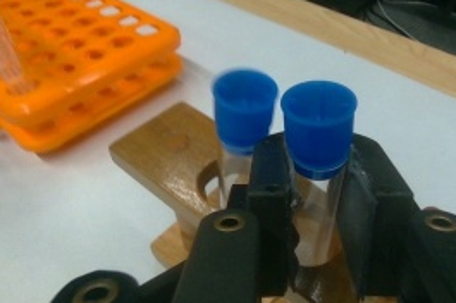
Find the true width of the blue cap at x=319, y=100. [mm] 13 millimeters
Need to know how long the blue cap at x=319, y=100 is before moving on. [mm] 19 millimeters
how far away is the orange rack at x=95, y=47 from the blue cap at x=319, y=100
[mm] 228 millimeters
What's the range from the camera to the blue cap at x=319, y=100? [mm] 71 millimeters
